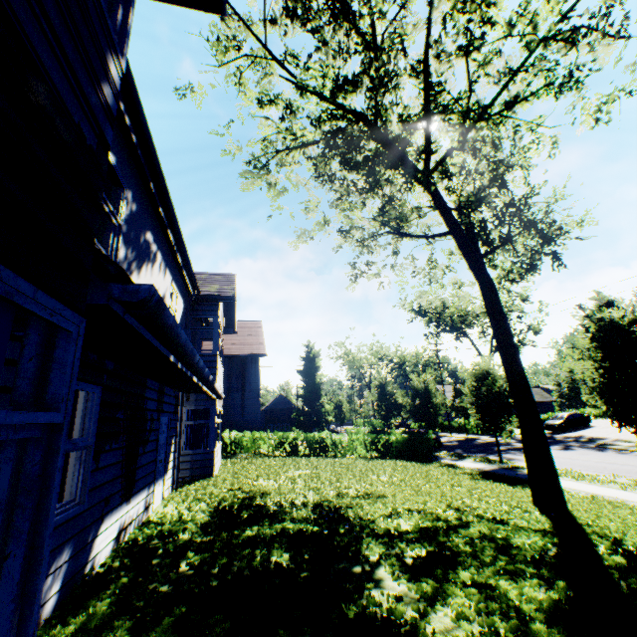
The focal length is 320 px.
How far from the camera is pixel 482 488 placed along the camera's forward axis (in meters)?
12.1

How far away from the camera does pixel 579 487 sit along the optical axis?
41.8 ft

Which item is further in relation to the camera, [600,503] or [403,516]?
[600,503]

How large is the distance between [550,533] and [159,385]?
30.2ft

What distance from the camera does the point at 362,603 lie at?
11.9 ft

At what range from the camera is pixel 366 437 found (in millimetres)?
21672

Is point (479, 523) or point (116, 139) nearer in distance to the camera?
point (116, 139)

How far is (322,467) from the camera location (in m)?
15.0

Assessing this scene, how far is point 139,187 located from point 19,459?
250 inches

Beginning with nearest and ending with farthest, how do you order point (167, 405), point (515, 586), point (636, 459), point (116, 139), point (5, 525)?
point (5, 525), point (515, 586), point (116, 139), point (167, 405), point (636, 459)

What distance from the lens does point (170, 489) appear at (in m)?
9.58

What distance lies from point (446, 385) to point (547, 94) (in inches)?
2351

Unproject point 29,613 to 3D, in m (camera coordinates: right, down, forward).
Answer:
(-1.24, 1.27, 1.37)

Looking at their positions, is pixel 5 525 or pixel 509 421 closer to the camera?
pixel 5 525

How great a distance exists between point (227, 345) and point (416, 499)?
2021 cm

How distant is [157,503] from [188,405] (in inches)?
152

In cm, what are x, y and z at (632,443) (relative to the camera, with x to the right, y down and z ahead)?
(2309, 919, 2342)

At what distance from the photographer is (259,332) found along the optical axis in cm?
2911

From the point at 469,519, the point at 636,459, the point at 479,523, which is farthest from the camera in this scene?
the point at 636,459

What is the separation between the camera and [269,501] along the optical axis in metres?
8.50

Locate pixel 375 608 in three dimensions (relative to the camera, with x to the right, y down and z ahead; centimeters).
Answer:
(62, 317, 347)

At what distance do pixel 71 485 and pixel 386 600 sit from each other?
4.31 metres

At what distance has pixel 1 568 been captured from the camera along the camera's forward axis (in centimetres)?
136
